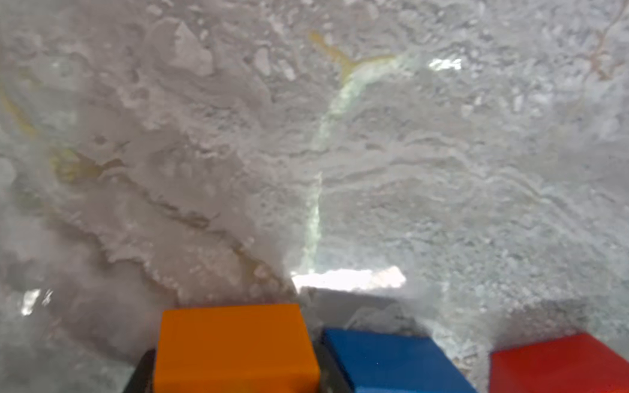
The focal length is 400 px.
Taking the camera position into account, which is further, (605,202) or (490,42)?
(605,202)

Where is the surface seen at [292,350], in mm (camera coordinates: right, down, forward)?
(-6, 29, 89)

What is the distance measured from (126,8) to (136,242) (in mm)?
48

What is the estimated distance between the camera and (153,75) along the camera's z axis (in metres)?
0.077

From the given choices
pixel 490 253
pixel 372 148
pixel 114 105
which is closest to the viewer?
pixel 114 105

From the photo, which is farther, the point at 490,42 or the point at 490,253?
the point at 490,253

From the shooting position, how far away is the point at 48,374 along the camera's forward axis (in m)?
0.090

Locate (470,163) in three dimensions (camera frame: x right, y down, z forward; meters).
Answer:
(0.037, -0.009, 0.110)

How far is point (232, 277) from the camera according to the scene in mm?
98

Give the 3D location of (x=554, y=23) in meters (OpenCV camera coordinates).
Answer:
(0.056, -0.040, 0.105)

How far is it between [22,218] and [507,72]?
0.379 ft

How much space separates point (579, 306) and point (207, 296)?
0.107 meters

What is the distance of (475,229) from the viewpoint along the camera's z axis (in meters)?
0.117

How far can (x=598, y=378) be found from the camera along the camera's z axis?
0.125m

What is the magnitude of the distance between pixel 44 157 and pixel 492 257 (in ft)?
0.372

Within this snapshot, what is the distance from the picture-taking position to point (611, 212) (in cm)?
13.0

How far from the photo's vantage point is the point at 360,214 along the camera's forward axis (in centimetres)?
10.4

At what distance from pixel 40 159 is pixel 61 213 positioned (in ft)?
0.039

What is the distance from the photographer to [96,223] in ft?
0.272

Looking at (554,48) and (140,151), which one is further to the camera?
(554,48)

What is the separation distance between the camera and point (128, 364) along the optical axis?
0.096 meters

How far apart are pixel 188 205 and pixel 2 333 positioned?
50 mm

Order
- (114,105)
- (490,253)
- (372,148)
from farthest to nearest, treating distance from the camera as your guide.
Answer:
1. (490,253)
2. (372,148)
3. (114,105)
